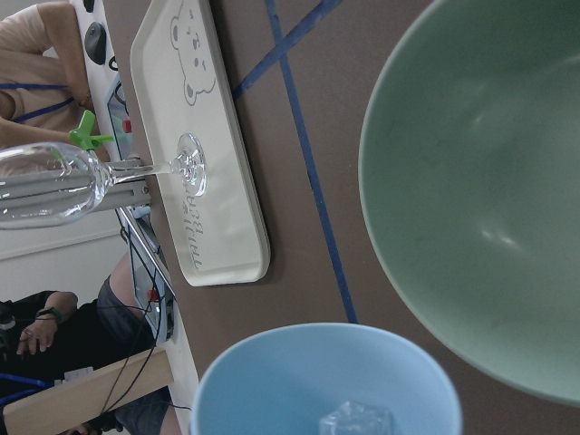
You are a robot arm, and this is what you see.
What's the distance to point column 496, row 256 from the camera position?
About 179 mm
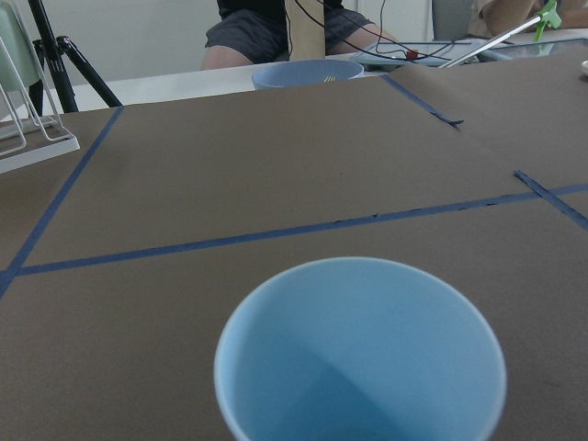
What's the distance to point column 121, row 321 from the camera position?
About 252 mm
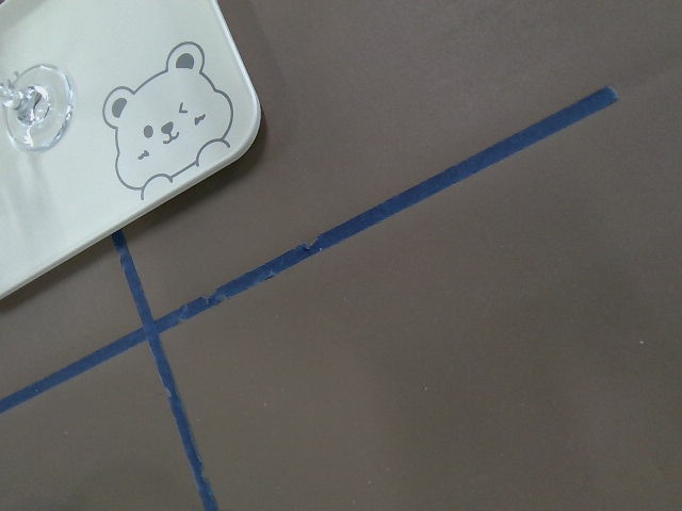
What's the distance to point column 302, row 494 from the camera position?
About 304 mm
